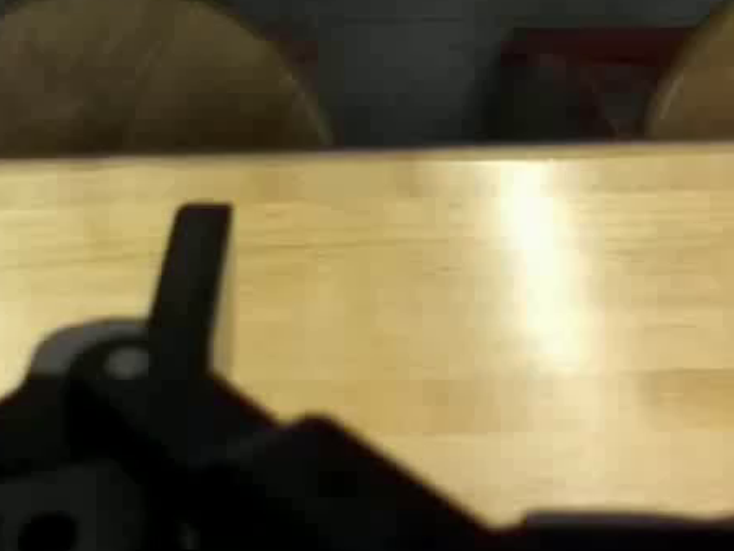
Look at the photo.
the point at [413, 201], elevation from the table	0 centimeters
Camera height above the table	53 centimeters
